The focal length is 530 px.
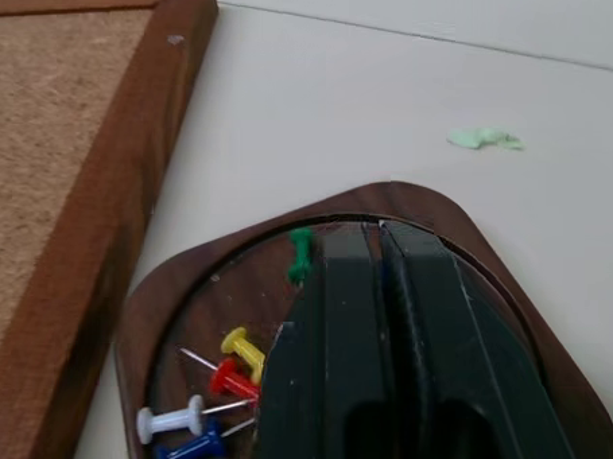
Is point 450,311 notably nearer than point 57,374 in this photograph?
Yes

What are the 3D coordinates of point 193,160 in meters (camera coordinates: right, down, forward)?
(-0.036, -0.022, 0.170)

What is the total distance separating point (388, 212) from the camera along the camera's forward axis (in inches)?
5.56

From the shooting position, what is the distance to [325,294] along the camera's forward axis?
0.072m

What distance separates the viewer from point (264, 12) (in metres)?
0.221

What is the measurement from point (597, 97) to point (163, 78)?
0.484 ft

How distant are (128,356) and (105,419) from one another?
1.6cm

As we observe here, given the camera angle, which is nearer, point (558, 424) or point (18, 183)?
point (558, 424)

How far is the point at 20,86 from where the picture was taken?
0.183 meters

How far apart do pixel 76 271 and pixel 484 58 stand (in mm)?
156

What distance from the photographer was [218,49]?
8.09 inches

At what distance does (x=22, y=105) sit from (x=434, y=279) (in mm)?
161

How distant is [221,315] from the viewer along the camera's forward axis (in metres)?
0.128

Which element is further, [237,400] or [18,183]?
[18,183]

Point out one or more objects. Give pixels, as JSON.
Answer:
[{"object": "reddish-brown tray", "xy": [528, 334]}]

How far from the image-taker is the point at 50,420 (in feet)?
0.372

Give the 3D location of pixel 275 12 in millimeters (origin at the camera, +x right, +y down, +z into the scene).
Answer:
(-13, -93, 221)

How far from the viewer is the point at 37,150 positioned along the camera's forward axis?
16.3cm
